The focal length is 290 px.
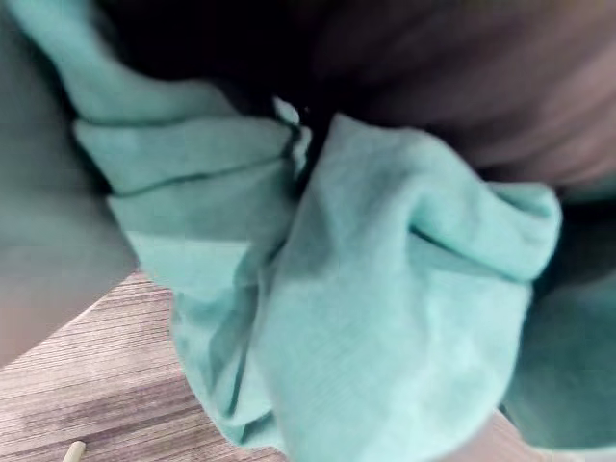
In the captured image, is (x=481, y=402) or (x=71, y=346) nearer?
(x=481, y=402)

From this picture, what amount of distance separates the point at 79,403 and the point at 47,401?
4.6 cm

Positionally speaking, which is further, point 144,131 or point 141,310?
point 141,310

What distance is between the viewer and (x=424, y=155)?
0.151ft

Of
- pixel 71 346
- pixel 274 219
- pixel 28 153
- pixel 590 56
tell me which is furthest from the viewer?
pixel 71 346

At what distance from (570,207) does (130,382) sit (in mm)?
649

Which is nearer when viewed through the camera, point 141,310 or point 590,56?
point 590,56

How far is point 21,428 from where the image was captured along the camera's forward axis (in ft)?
1.534

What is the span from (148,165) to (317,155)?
0.035m

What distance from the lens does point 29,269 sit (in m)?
0.103

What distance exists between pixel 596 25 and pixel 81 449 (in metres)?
0.742

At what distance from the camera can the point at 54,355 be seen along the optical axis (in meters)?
0.481

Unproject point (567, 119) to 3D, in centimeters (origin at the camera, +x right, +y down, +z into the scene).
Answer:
(4.1, -1.9, 4.7)

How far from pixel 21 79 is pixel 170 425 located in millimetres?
642

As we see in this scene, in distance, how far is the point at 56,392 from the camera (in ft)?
1.587

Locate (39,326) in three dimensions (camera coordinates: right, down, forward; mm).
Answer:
(-115, 36, 123)

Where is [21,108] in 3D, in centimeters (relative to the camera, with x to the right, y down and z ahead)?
(-8.4, -3.8, 8.3)

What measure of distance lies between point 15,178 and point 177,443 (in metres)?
0.632

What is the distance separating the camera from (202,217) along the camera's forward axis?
6.2cm

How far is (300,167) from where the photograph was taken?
0.063 meters

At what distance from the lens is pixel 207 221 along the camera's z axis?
0.062 meters

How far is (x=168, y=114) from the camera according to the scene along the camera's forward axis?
5.7 cm

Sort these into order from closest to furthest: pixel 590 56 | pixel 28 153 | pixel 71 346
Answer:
pixel 590 56, pixel 28 153, pixel 71 346
